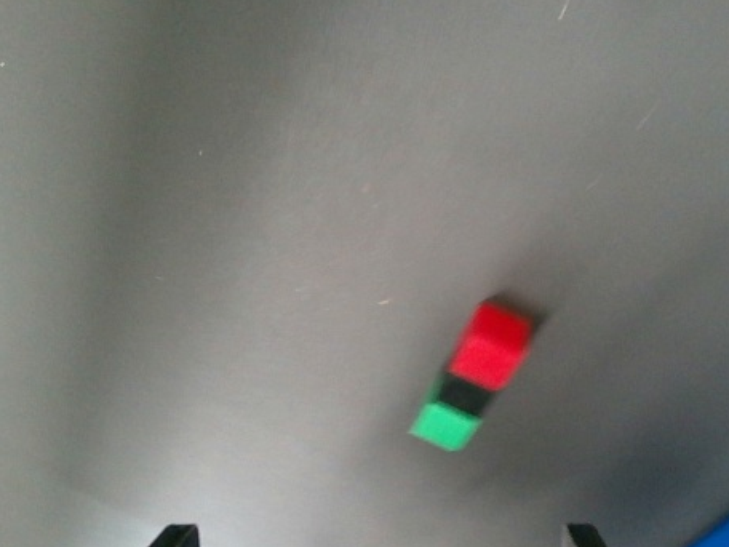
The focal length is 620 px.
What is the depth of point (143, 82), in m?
0.358
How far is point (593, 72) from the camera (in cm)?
31.0
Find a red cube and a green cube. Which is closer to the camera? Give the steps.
Red cube: at (489, 354), depth ~ 37.6 cm
Green cube: at (443, 426), depth ~ 41.6 cm
Depths: 37.6 < 41.6
Closer to the camera: red cube
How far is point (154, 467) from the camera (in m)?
0.585
